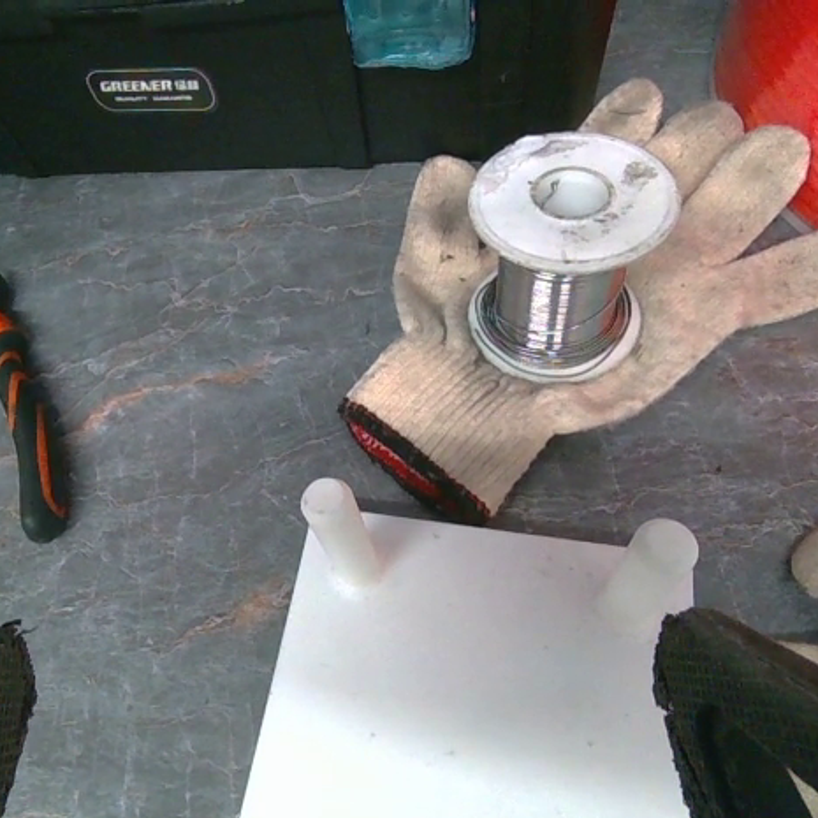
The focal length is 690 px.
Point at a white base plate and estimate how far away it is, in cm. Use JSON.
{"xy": [460, 702], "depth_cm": 19.6}
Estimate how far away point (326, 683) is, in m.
0.20
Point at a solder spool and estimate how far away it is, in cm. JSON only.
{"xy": [570, 206], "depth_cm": 21.4}
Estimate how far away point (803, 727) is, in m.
0.07
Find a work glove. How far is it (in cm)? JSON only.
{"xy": [452, 426], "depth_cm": 24.0}
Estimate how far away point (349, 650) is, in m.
0.21
